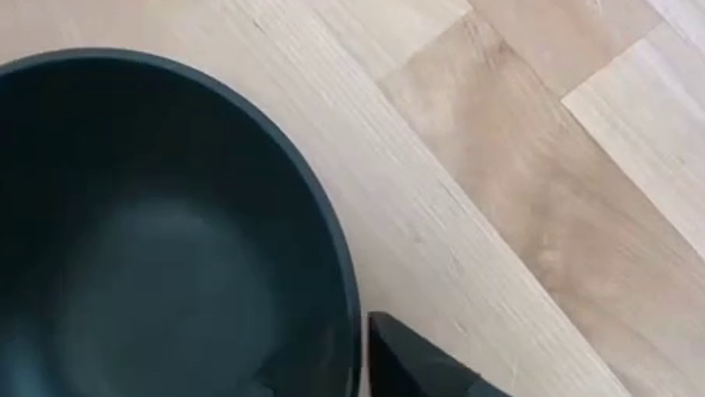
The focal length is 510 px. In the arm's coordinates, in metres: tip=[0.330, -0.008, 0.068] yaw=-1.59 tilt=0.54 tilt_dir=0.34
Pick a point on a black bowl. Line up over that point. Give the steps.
Black bowl: at (80, 282)
Spot straight below the gripper: (381, 327)
Error right in the image: about -0.097 m
Error up in the image: about 0.015 m
Image right, in the arm's axes = (cos(yaw), sin(yaw)) = (cos(-1.59), sin(-1.59)) = (-0.019, -1.000)
Image up, in the arm's axes = (-sin(yaw), cos(yaw)) = (1.000, -0.019)
Move = error right * image right + error up * image up = -0.097 * (-0.019, -1.000) + 0.015 * (1.000, -0.019) = (0.017, 0.097) m
New position = tip + move = (0.330, -0.008) + (0.017, 0.097) = (0.347, 0.089) m
Length of the move = sqrt(0.017^2 + 0.097^2) = 0.098 m
Already lined up (within 0.02 m)? 0.098 >= 0.02, so no
